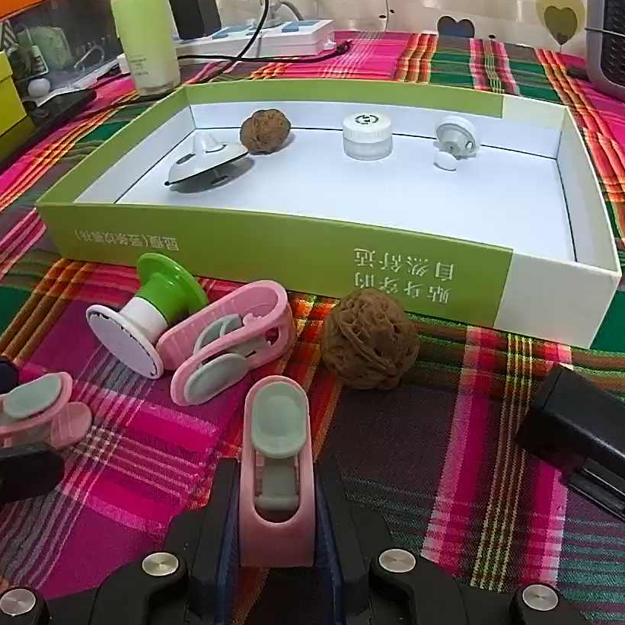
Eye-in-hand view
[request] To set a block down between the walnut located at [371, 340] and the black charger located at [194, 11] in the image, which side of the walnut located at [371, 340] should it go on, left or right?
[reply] left
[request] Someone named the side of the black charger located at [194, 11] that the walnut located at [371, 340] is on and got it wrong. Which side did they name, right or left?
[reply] left
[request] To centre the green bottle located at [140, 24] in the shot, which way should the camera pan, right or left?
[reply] left
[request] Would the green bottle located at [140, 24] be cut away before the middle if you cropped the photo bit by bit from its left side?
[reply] yes
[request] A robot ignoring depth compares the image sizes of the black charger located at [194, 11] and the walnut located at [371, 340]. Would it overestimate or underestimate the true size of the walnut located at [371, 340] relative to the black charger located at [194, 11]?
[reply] overestimate
